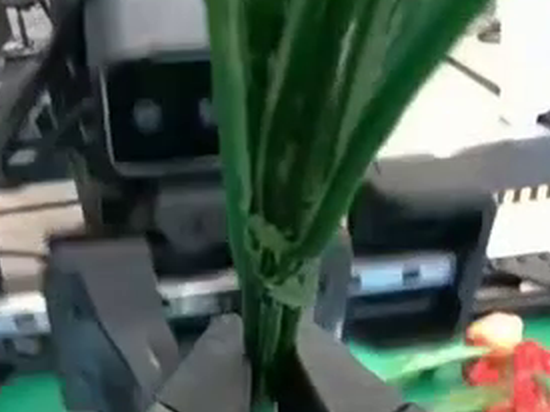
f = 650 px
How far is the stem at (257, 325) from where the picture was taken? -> about 9.8 centimeters
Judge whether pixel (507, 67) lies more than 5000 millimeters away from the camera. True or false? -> false
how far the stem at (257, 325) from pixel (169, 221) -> about 10.0 centimeters
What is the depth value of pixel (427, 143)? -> about 348.6 centimeters
